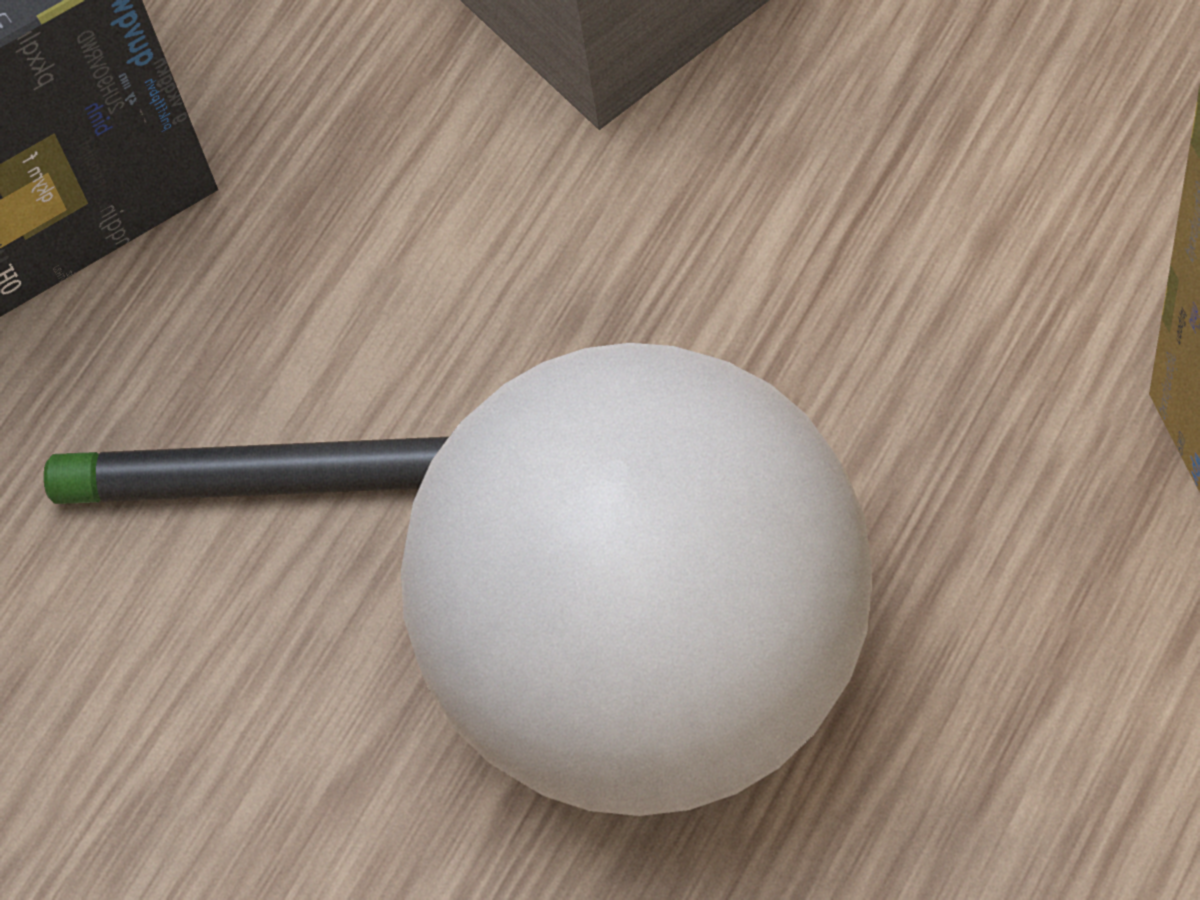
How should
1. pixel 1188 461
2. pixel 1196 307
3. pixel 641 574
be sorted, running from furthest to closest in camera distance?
1. pixel 1188 461
2. pixel 1196 307
3. pixel 641 574

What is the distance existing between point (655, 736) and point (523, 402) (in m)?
0.053

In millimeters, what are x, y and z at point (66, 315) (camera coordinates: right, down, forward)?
(-96, -24, 498)

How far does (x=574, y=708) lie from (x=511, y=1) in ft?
0.520

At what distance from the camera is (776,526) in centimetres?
39.4

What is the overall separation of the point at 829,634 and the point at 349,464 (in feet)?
0.342

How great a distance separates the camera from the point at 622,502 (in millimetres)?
389

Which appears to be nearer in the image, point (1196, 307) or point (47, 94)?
point (1196, 307)

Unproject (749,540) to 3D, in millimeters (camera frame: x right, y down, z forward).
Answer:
(21, 13, 392)

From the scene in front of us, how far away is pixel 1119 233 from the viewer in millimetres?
485

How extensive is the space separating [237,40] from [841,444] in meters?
0.143

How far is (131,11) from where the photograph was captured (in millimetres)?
456

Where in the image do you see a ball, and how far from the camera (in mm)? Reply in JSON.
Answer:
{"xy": [636, 579], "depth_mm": 387}

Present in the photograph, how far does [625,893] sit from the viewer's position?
438 millimetres

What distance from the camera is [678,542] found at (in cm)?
38.8

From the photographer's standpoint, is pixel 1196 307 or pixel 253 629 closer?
pixel 1196 307

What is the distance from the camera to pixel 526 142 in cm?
50.6

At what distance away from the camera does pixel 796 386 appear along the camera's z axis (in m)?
0.477
